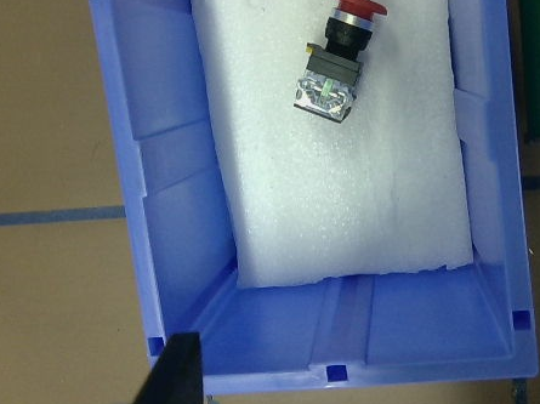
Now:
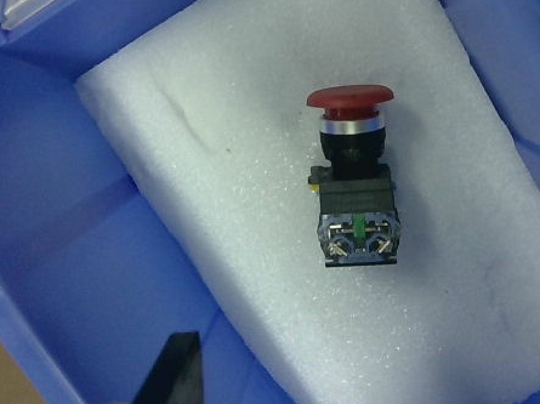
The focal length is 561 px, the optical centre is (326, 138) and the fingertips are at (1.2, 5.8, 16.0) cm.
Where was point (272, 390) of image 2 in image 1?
[218, 187]
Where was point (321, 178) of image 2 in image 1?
[316, 47]
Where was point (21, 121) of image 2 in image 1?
out of view
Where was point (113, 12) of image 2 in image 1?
out of view
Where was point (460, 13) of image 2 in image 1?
out of view
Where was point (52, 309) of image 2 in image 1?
[125, 26]
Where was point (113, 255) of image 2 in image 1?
[163, 32]
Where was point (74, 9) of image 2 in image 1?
out of view
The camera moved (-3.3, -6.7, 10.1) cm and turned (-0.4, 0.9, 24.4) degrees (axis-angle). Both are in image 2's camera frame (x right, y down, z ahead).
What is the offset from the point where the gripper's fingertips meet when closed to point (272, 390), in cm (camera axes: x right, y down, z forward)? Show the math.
In image 1: (218, 187)
Lens distortion: small
Corrected for the turn = (218, 187) rotated by (0.4, -0.9, -24.4) degrees = (238, 225)
Shift in y = 225 − 390 = -165 px
Pixels from centre = 225 − 138 = 87 px
Depth = (focal length × move down − pixels from centre × move ahead) / shift = (561 × (-6.7) − 87 × 10.1) / (-165) = (-3758.7 − 878.7) / (-165) = -4637.4 / (-165) = 28.1 cm
Right of the camera = (x − centre x) × depth / focal length = (272 − 326) × 28.1 / 561 = -2.7 cm
Down from the camera = (y − centre y) × depth / focal length = (390 − 138) × 28.1 / 561 = 12.6 cm
From the fingertips = (right, down, depth) − fingertips = (-2.7, 12.6, 28.1) − (1.2, 5.8, 16.0) = (-3.9, 6.8, 12.1) cm
Would closing now pinch that exact spot? no
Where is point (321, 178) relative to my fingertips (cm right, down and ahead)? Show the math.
In image 1: (316, 47)
Lens distortion: small
Corrected for the turn = (316, 47) rotated by (0.4, -0.9, -24.4) degrees = (270, 57)
Shift in y = 57 − 178 = -121 px
Pixels from centre = 57 − 138 = -81 px
Depth = (focal length × move down − pixels from centre × move ahead) / shift = (561 × (-6.7) − (-81) × 10.1) / (-121) = (-3758.7 − (-818.1)) / (-121) = -2940.6 / (-121) = 24.3 cm
Right of the camera = (x − centre x) × depth / focal length = (321 − 326) × 24.3 / 561 = -0.2 cm
Down from the camera = (y − centre y) × depth / focal length = (178 − 138) × 24.3 / 561 = 1.7 cm
From the fingertips = (right, down, depth) − fingertips = (-0.2, 1.7, 24.3) − (1.2, 5.8, 16.0) = (-1.4, -4.1, 8.3) cm
Would closing now pinch that exact spot? no
